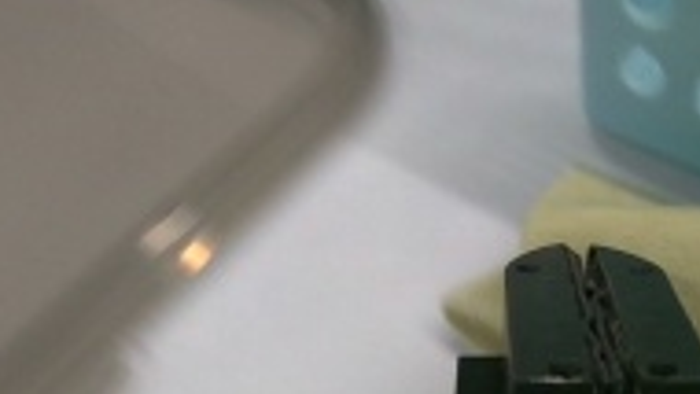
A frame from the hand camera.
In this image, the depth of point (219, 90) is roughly 18.2 centimeters.
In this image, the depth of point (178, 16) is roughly 20.2 centimeters.
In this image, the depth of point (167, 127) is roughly 17.8 centimeters.
